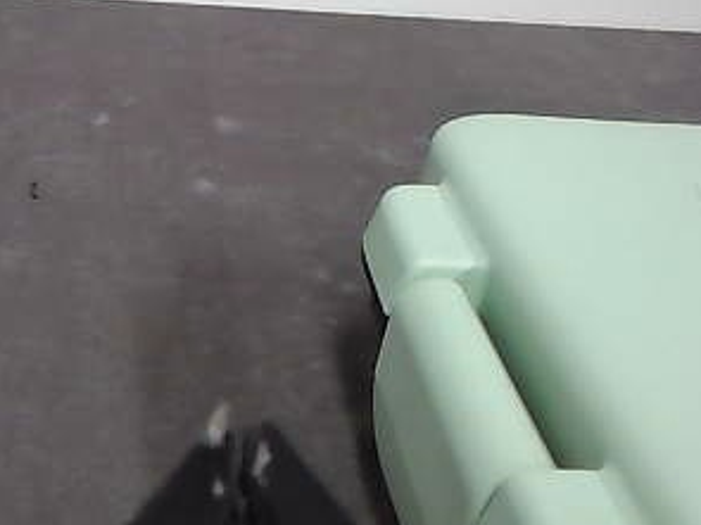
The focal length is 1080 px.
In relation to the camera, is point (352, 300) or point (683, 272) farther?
point (352, 300)

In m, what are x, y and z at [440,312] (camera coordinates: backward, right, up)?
(-0.283, 0.023, -0.013)

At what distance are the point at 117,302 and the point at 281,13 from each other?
37.4 centimetres

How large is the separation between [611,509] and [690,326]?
0.208ft

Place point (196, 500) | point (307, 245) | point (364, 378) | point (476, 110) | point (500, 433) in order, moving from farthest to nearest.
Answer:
point (476, 110), point (307, 245), point (364, 378), point (500, 433), point (196, 500)

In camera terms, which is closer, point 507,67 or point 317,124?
point 317,124

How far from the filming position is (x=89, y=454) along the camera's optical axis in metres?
0.320

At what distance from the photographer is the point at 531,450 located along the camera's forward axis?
0.238 m

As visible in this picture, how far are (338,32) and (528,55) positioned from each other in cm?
12.2

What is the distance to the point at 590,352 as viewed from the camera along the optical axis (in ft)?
0.823

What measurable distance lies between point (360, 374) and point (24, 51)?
0.328 m

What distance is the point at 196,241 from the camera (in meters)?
0.438

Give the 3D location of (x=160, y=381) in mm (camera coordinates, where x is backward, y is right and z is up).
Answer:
(-356, -63, -40)

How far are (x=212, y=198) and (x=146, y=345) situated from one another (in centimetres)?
11.5

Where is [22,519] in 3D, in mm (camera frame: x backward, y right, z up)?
(-294, -90, -71)

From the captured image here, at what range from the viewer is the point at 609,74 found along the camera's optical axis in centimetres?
68.7

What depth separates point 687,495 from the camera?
21.3 cm

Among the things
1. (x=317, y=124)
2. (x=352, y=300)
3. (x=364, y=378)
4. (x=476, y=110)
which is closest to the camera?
(x=364, y=378)

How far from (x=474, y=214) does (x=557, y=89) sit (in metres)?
0.365

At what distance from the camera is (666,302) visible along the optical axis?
270mm

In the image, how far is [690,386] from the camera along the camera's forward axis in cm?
24.2

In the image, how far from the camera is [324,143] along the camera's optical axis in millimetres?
538

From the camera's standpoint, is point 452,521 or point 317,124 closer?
point 452,521
